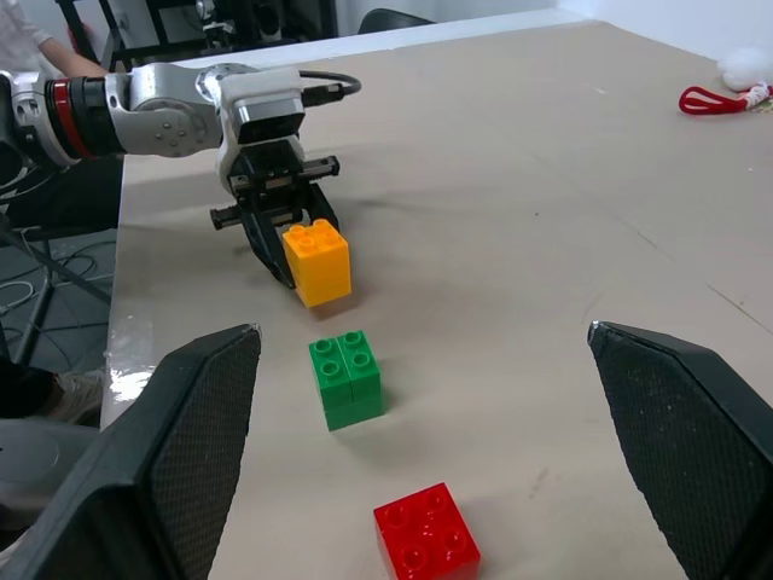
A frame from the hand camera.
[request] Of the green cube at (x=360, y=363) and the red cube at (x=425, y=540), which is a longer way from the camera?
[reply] The green cube is deeper.
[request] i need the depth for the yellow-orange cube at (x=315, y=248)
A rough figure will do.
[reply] The camera is 0.28 m from the yellow-orange cube at (x=315, y=248).
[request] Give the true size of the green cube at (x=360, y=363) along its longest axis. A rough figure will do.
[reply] Estimated 0.03 m.
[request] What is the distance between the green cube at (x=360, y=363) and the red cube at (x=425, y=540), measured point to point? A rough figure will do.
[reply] Roughly 0.09 m in a straight line.
